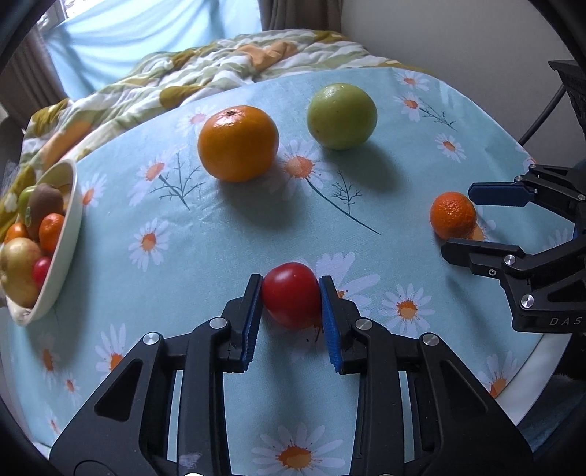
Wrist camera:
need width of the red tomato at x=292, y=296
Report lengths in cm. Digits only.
2.8
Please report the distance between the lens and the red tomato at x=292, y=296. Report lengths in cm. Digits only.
10.3
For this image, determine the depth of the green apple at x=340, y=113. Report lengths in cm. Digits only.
14.2
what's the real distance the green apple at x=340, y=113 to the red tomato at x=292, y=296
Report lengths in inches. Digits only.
4.9
